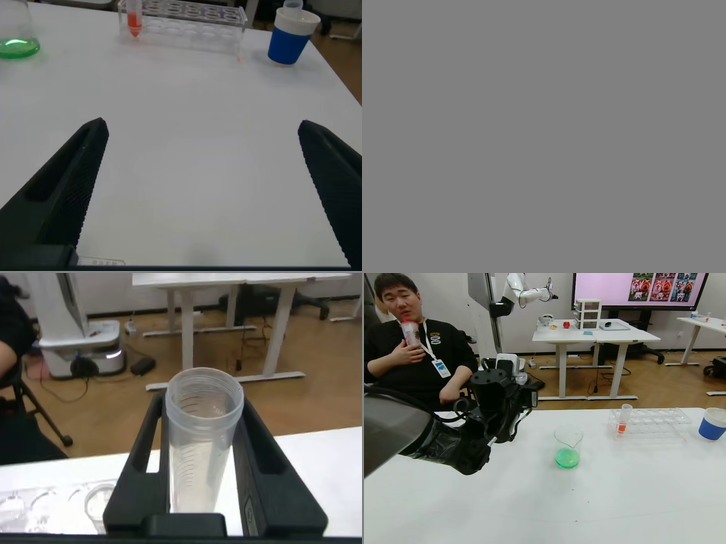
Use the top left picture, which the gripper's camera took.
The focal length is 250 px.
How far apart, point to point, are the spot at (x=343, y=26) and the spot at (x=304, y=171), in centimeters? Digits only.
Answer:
356.8
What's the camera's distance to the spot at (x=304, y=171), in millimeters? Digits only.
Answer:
301
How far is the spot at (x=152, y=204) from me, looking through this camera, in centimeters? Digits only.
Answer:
25.1
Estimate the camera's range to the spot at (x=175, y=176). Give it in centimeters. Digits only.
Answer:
27.8
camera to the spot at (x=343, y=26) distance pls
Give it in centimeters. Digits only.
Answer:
301.3
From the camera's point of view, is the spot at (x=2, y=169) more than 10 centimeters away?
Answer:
yes
